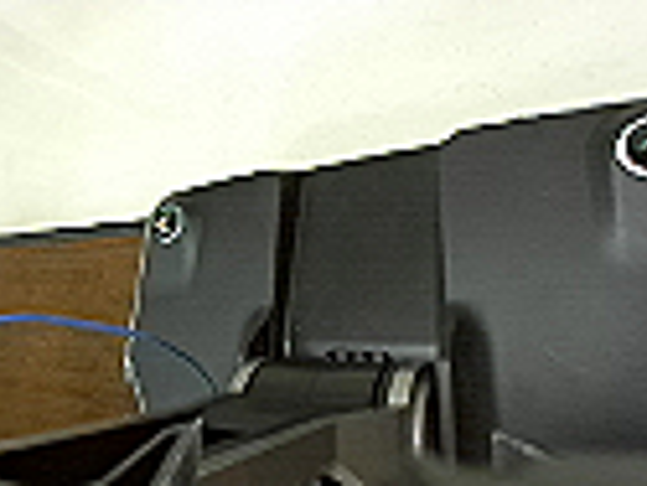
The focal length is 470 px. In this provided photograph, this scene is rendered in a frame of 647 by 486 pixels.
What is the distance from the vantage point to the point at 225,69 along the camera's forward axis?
3.323 feet

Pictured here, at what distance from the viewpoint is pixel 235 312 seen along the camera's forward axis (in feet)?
1.814

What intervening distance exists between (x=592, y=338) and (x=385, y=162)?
0.283 m

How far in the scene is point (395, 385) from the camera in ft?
1.202

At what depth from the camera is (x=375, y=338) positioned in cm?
49.5

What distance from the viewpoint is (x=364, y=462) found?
0.312 m

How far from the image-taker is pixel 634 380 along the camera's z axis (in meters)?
0.388

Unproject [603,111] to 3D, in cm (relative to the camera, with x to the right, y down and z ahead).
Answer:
(24.5, -11.7, 43.4)

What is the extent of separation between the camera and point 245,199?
59.5 cm

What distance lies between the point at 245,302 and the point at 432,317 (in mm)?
213

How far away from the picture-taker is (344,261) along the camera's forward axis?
0.547 metres

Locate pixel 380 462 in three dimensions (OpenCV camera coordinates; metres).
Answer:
(0.038, 0.151, 0.326)

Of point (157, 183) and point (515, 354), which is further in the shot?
point (157, 183)

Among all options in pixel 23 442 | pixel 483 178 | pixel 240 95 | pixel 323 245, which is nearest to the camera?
pixel 23 442

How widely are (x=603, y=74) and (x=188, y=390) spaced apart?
2.354 ft

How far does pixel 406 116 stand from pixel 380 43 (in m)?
0.156

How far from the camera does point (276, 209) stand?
56.9 centimetres

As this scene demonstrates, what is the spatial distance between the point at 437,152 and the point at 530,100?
0.295m

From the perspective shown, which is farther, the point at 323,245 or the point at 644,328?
the point at 323,245

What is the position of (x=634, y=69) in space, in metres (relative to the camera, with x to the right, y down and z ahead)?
(0.430, -0.242, 0.689)

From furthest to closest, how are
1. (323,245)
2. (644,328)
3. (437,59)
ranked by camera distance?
(437,59) → (323,245) → (644,328)

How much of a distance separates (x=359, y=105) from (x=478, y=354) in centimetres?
56.2

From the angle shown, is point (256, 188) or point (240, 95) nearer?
point (256, 188)
